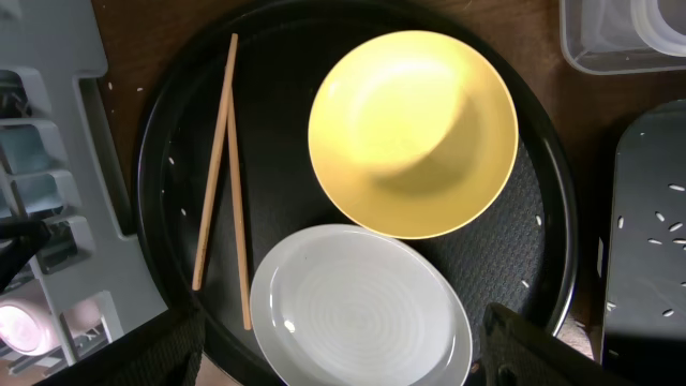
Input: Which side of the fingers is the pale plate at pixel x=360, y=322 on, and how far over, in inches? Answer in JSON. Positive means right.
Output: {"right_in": 0.7}
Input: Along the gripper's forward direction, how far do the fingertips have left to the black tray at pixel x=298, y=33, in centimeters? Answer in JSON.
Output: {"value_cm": 20.4}
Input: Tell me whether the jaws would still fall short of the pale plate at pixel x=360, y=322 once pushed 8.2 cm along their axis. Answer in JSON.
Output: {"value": true}
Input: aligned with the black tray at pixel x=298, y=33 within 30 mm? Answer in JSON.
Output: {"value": false}
